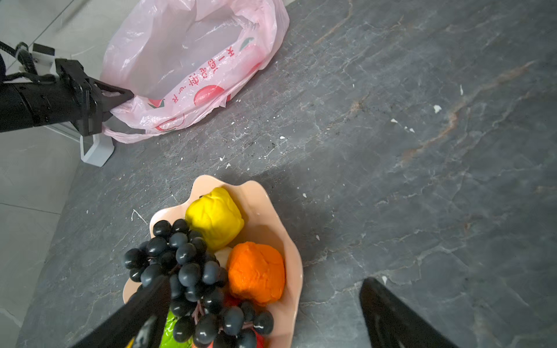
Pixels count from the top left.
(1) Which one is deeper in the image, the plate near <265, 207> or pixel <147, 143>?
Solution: Pixel <147, 143>
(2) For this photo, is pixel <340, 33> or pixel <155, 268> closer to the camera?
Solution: Pixel <155, 268>
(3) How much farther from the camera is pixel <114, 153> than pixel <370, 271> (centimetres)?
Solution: About 35.7 cm
